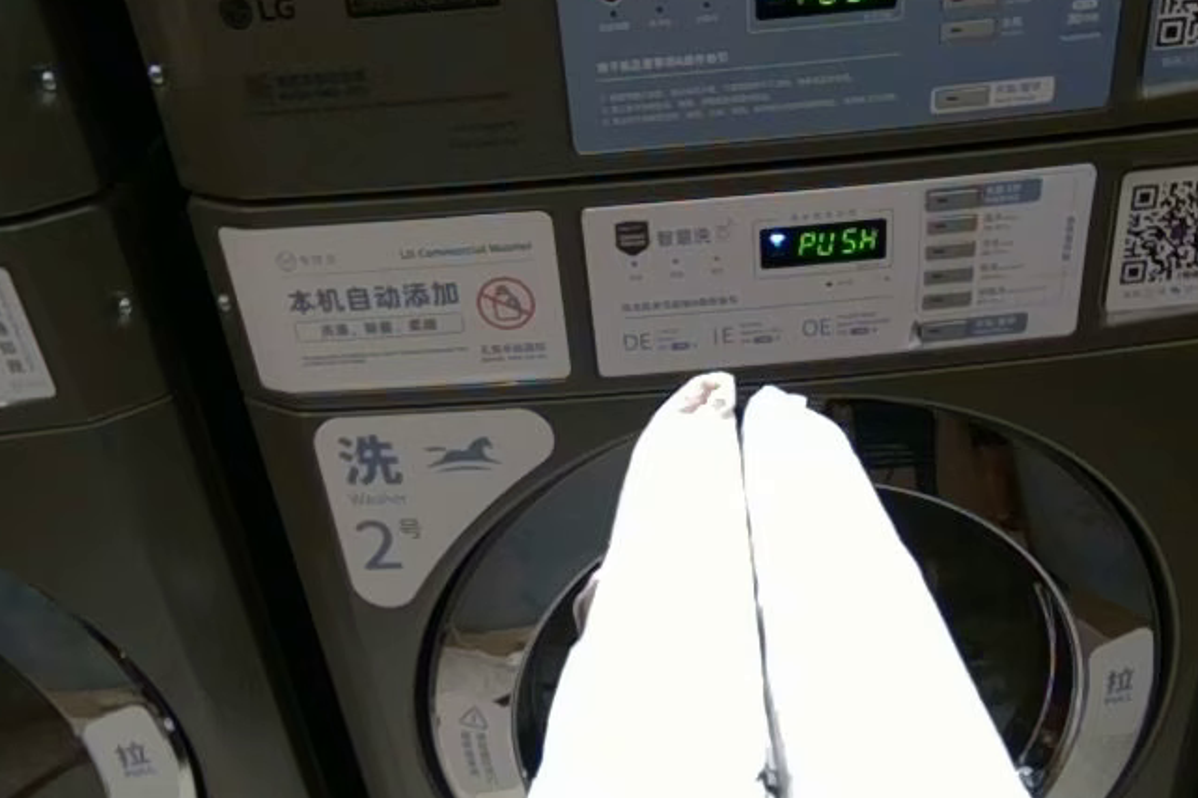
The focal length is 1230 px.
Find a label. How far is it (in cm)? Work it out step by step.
Position in the image: (389, 304)
Edge pixels: (240, 312), (560, 294)
Size in pixels = sqrt((560 - 240)**2 + (312 - 294)**2) = 321 px
Physical size ~ 19.0 cm
Distance from the camera = focal length * physical size / size in pixels = 1230 * 19.0 / 321 = 72.8 cm
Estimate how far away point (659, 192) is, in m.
0.666
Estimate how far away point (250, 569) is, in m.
0.880
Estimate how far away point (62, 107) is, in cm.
67.0
